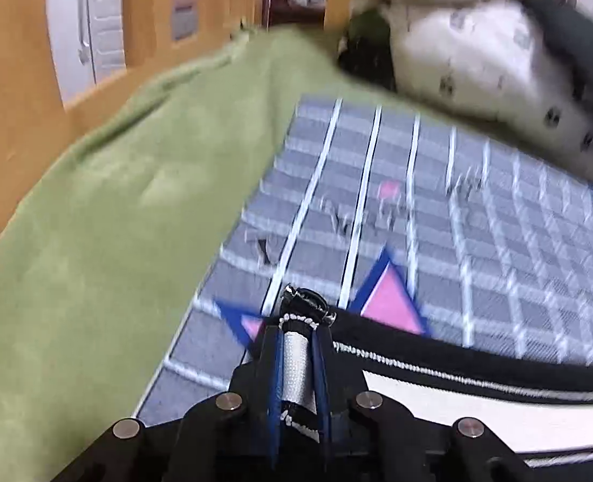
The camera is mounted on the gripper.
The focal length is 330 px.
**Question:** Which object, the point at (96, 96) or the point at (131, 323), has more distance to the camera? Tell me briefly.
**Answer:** Looks like the point at (96, 96).

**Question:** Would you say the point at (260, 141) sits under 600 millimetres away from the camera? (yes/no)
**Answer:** yes

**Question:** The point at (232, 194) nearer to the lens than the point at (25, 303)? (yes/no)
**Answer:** no

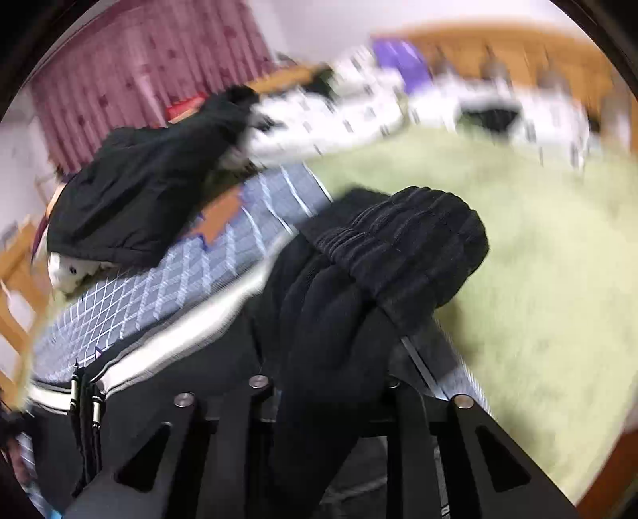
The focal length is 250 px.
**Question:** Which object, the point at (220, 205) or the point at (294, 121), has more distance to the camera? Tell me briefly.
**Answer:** Looks like the point at (294, 121).

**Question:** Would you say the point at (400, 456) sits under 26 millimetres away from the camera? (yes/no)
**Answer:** no

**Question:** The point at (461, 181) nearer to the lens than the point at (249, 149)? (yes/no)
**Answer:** yes

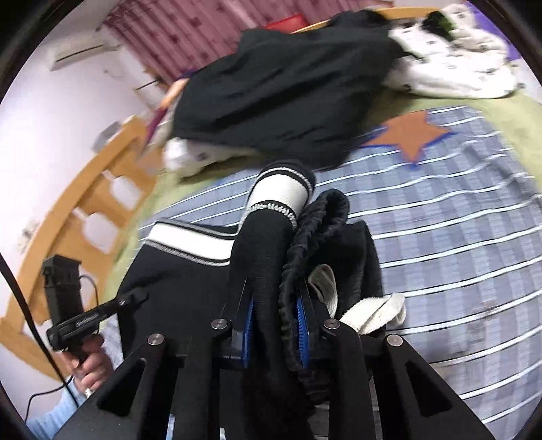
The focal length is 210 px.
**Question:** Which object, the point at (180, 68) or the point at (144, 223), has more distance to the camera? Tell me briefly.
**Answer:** Looks like the point at (180, 68).

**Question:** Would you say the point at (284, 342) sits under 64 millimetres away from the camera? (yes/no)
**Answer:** no

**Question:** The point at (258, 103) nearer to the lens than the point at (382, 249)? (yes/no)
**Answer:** no

